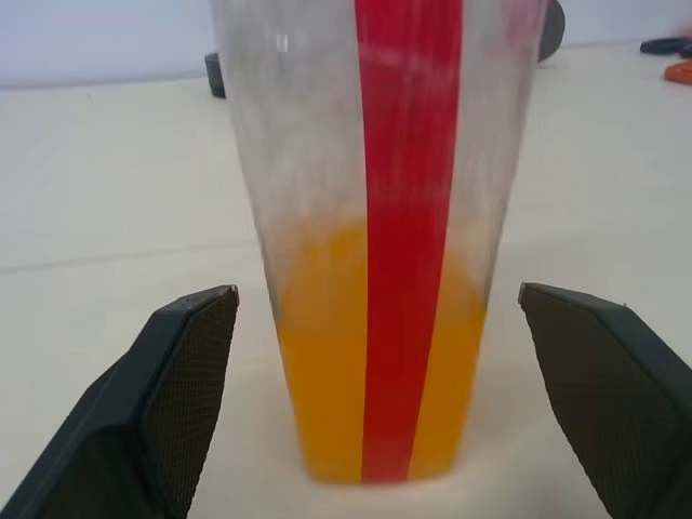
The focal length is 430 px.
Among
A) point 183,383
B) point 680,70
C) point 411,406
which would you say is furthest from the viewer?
point 680,70

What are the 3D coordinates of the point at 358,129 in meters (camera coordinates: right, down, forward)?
(0.002, -0.020, 0.063)

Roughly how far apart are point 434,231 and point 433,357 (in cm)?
2.9

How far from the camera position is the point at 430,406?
0.10 meters

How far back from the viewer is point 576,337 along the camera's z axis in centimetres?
7.7

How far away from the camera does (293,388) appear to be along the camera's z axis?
97mm

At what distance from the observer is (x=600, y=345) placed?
7.1 centimetres

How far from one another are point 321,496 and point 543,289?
0.07 meters

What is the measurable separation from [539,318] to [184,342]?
7.1 centimetres

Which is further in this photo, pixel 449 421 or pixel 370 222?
pixel 449 421

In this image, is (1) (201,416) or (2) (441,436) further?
(2) (441,436)

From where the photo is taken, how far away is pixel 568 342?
0.08 m

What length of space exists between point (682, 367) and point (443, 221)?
0.04 meters

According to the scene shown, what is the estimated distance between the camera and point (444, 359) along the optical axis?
0.09m

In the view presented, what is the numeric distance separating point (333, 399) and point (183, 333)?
0.04 meters

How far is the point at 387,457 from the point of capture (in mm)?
102

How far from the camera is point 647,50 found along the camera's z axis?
1.552 feet

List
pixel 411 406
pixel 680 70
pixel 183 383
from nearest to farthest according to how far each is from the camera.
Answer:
pixel 183 383 → pixel 411 406 → pixel 680 70

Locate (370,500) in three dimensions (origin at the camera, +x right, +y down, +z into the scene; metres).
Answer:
(0.006, 0.059, 0.104)

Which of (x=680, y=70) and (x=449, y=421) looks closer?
(x=449, y=421)

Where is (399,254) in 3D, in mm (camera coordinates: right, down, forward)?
(9, -1, 73)

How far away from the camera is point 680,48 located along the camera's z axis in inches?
18.11

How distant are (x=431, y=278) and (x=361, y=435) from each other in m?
0.04
